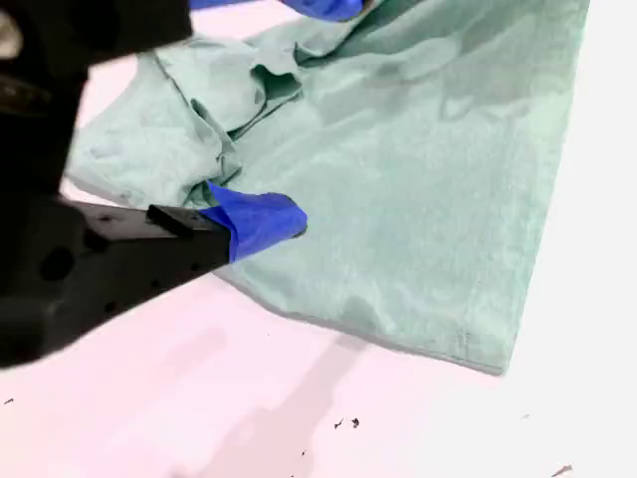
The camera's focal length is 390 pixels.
In camera coordinates, point [612, 396] has a depth of 106 mm.
The front-to-back separation from point [574, 338] back to point [597, 96] is 27 mm.
In terms of distance to the camera, between point [465, 415] and point [317, 386] the larger belongs to point [317, 386].
